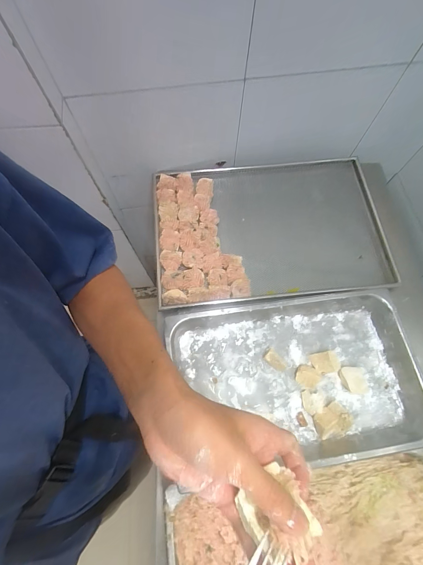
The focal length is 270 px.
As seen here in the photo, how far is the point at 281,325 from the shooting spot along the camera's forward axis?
2.110 ft

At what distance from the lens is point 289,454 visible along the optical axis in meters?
0.25

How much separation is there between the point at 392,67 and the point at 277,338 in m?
0.72

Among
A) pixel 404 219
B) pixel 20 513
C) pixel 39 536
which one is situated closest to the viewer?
pixel 20 513

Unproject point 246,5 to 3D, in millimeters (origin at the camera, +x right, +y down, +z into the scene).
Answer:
(51, -394, 378)

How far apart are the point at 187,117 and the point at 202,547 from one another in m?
0.96

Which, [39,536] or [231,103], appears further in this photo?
[231,103]

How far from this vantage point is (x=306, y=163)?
79.7cm

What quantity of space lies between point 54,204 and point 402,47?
0.81 metres

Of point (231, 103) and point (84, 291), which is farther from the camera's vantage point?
point (231, 103)

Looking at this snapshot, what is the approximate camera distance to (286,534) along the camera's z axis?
188 millimetres

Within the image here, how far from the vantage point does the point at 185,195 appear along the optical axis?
750 millimetres

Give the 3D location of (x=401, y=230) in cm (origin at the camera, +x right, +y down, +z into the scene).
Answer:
(64.8, -17.7, 90.7)

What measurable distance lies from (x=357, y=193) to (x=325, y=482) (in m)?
0.71

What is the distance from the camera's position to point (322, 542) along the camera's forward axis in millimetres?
471

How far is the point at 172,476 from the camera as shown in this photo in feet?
0.70

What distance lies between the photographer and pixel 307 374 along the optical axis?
0.57 m

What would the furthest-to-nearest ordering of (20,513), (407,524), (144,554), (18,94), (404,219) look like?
(404,219), (144,554), (18,94), (407,524), (20,513)

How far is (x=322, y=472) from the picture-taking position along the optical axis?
0.51 meters

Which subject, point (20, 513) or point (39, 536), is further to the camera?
point (39, 536)

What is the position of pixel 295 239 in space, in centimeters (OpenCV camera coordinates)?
(23.9, -12.2, 75.7)

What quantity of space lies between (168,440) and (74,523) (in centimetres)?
33.2

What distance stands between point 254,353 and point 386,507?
34.2 cm
